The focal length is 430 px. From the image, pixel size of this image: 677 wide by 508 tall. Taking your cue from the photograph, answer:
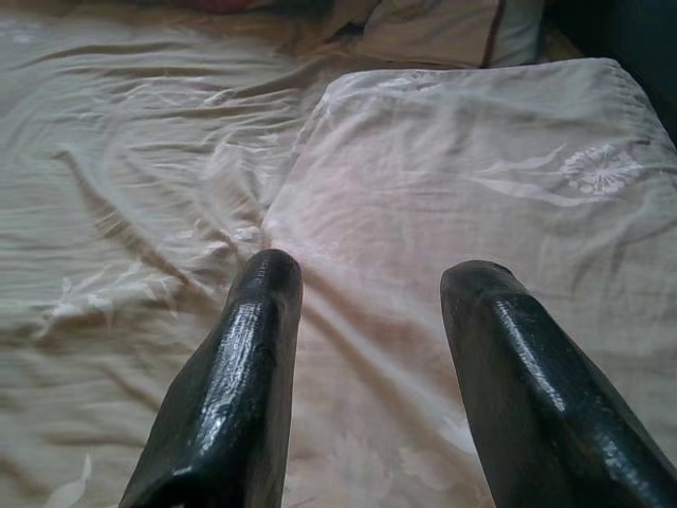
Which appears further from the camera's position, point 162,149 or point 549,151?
point 162,149

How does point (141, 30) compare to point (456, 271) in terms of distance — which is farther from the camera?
point (141, 30)

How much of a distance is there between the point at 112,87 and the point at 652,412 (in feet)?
2.470

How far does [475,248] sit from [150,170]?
1.343 ft

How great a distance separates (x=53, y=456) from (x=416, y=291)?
0.299 metres

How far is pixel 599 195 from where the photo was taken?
33.6cm

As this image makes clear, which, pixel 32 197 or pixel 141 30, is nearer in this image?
pixel 32 197

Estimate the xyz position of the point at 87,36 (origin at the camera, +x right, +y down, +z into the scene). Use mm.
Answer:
(-465, -395, 762)

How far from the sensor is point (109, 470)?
1.018 ft

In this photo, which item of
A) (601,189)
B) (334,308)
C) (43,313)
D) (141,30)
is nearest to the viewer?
(334,308)

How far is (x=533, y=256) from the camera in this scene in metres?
0.305

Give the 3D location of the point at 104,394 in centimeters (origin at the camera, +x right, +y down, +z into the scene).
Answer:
(-19.7, 11.6, 34.7)

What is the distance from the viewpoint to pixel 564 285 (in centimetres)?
28.7

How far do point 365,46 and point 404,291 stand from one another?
0.563 metres

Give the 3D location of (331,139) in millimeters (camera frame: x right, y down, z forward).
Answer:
(-11, -115, 425)

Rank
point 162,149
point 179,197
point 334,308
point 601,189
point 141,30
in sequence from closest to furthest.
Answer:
point 334,308 < point 601,189 < point 179,197 < point 162,149 < point 141,30

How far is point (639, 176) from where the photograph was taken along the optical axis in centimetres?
34.3

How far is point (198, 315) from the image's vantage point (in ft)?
1.274

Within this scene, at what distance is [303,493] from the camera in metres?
0.221

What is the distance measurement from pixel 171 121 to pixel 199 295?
0.318 meters

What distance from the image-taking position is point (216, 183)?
510 mm

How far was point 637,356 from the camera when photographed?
0.251 meters

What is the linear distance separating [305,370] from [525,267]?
169 mm
